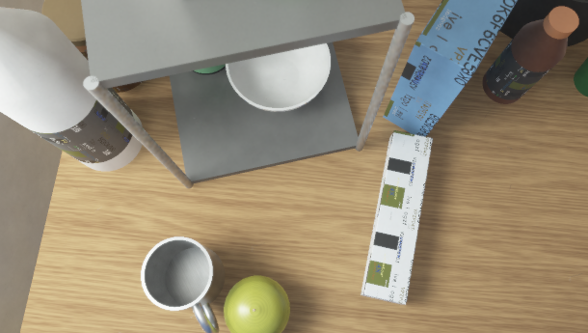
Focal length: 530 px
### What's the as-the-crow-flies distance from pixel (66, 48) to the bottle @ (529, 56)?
462 mm

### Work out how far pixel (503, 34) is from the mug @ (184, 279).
518 mm

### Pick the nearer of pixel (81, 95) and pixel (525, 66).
pixel (81, 95)

